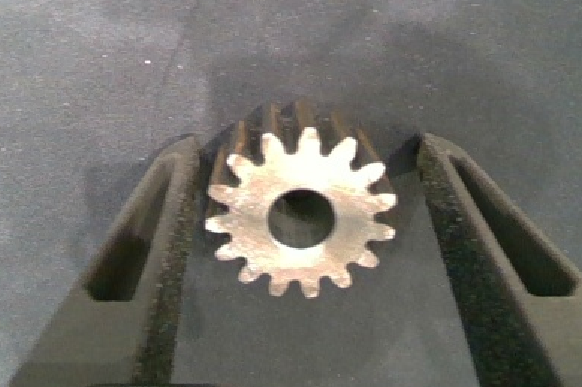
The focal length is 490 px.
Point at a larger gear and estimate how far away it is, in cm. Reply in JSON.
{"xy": [304, 202], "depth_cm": 11.8}
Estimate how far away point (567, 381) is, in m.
0.06
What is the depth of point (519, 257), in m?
0.09
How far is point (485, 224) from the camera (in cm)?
9.0
